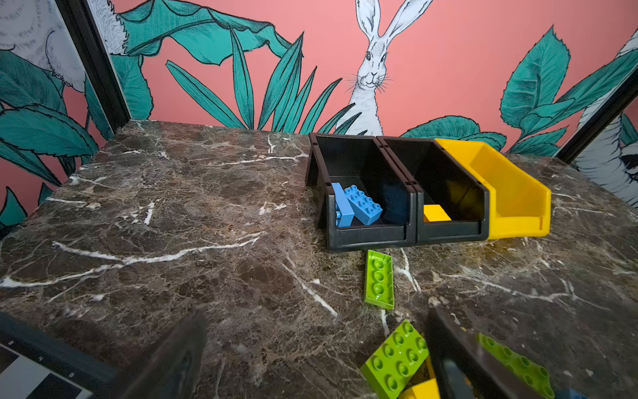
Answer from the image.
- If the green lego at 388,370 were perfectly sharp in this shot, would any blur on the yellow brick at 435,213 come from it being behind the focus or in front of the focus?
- Behind the focus.
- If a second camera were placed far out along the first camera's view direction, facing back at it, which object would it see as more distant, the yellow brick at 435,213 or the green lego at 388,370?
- The green lego.
